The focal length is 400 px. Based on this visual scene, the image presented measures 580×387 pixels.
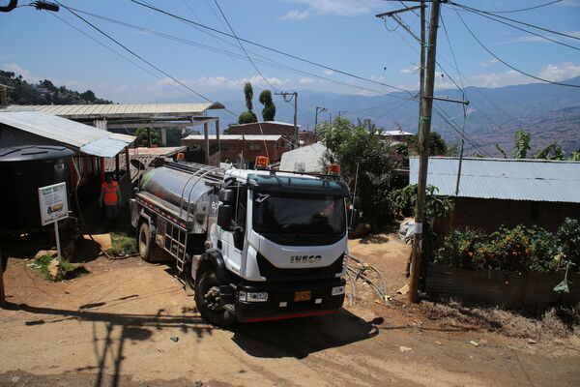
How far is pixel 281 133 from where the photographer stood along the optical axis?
2178 inches

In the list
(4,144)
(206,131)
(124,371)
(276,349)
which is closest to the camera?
(124,371)

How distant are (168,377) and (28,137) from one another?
9172mm

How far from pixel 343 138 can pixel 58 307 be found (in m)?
11.5

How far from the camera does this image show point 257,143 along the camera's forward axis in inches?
1761

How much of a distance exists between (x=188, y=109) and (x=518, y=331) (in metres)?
17.2

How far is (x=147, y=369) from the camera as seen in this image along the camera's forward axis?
5438 mm

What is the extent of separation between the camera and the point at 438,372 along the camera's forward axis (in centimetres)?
620

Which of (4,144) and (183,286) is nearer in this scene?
(183,286)

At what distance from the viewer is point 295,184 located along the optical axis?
6.42 meters

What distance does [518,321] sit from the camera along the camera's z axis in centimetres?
805

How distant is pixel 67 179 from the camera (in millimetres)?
10938

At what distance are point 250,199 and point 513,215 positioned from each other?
884 cm

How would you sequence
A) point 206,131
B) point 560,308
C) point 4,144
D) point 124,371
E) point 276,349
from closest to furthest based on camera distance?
point 124,371, point 276,349, point 560,308, point 4,144, point 206,131

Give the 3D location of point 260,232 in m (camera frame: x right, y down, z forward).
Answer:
(-0.45, 0.60, 6.08)

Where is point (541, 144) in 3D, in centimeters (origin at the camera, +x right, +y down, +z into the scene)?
(4844, -939, 7631)

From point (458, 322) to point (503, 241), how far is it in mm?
2033

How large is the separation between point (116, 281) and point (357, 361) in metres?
5.76

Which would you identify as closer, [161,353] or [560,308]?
[161,353]

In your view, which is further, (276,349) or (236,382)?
(276,349)

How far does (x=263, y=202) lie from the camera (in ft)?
20.2

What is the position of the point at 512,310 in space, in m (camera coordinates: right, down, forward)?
(4.78, 2.50, 8.51)

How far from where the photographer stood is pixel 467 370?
6.36m
